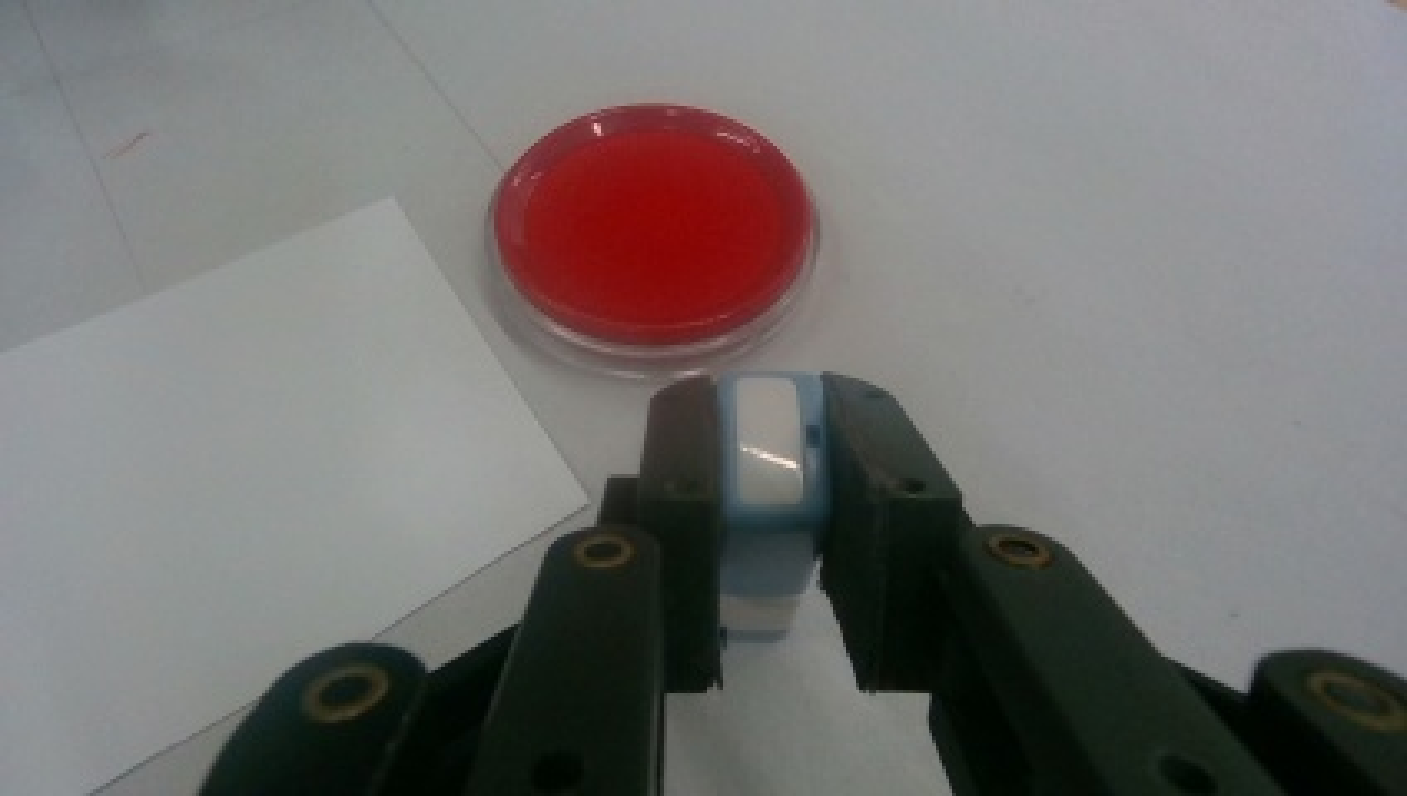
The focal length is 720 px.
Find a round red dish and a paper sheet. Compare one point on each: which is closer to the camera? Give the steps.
Round red dish: at (652, 207), depth ~ 17.6 cm
Paper sheet: at (280, 456), depth ~ 15.3 cm
Depths: 15.3 < 17.6
Closer: paper sheet
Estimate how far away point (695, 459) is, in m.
0.082
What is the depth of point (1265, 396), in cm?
16.9
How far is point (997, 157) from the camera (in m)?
0.208
